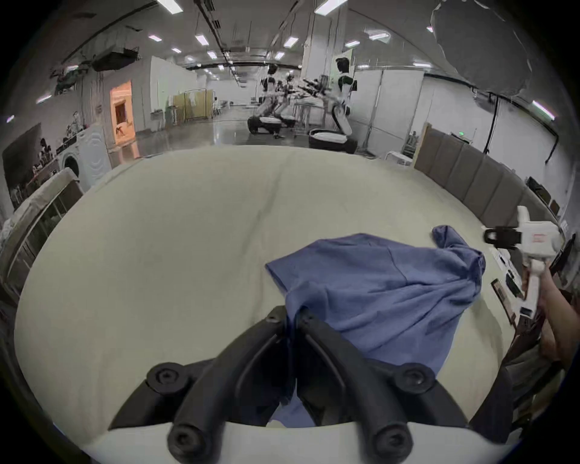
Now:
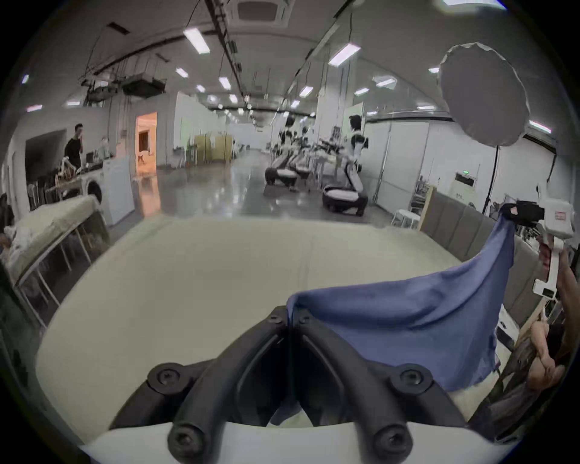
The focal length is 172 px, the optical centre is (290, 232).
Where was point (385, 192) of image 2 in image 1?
[376, 139]
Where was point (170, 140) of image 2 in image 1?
[147, 105]
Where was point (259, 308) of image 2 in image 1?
[210, 220]
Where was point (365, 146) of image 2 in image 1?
[354, 89]
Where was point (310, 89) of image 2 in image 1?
[295, 39]
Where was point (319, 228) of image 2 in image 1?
[299, 152]
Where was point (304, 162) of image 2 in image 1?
[289, 111]
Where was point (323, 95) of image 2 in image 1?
[309, 44]
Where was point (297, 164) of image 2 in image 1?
[282, 113]
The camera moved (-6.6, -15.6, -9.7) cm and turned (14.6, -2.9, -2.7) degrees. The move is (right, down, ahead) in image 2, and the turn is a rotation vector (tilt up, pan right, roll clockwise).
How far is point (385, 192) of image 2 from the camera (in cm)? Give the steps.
In image 1: (376, 139)
Lens distortion: too large to triangulate
Depth by eye ≈ 297.0 cm
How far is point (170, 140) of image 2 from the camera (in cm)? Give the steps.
In image 1: (147, 105)
Lens distortion: too large to triangulate
Depth by eye ≈ 468.8 cm
